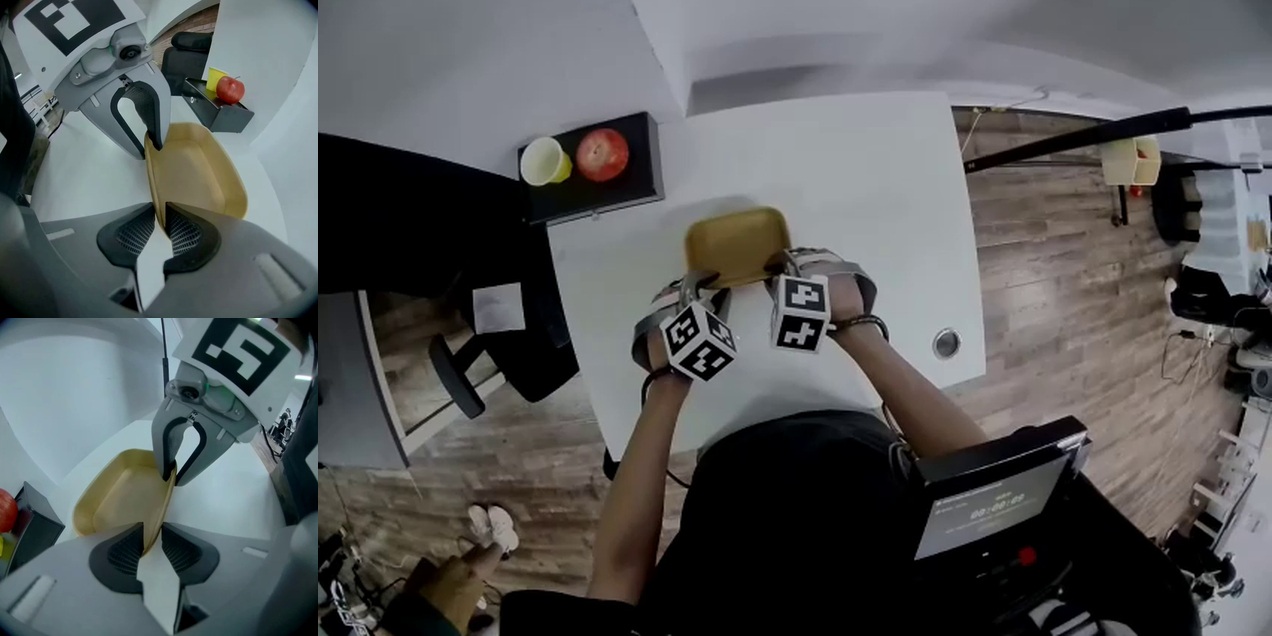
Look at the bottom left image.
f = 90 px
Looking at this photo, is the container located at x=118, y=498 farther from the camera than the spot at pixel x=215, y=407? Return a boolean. True
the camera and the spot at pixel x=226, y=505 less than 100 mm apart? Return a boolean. False
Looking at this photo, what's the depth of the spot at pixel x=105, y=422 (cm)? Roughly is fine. 50 cm
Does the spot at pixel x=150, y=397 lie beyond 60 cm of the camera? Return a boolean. True
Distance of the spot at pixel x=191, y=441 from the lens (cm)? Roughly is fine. 32 cm
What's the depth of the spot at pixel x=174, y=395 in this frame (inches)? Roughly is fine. 4 in
